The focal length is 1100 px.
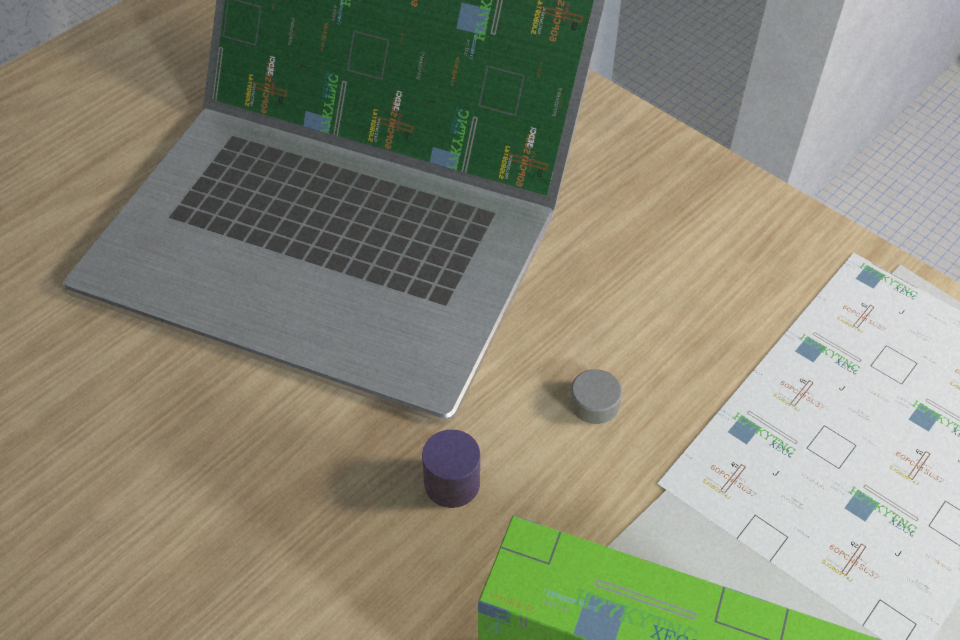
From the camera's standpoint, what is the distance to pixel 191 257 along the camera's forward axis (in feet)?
3.068

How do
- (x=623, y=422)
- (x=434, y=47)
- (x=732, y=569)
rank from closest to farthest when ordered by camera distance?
(x=732, y=569), (x=623, y=422), (x=434, y=47)

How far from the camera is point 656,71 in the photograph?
6.834 feet

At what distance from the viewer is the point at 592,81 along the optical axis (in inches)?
43.00

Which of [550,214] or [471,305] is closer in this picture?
[471,305]

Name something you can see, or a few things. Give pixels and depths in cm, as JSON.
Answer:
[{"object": "laptop", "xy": [357, 189], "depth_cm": 98.3}]

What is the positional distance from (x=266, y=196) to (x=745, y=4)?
59.84 inches

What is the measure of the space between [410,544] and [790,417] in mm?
308

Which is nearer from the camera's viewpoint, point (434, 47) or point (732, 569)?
point (732, 569)

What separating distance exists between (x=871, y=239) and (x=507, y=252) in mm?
321

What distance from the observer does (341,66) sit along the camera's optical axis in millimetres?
995

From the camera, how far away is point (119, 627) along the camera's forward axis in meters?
0.749

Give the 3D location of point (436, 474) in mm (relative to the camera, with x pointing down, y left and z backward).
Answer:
(109, 31, -773)

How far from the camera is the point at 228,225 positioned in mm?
956

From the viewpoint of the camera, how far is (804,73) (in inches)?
61.60

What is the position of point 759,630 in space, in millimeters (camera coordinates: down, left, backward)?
(160, -144, -569)

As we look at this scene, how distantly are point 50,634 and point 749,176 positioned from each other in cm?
69.3

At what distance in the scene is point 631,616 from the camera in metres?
0.574
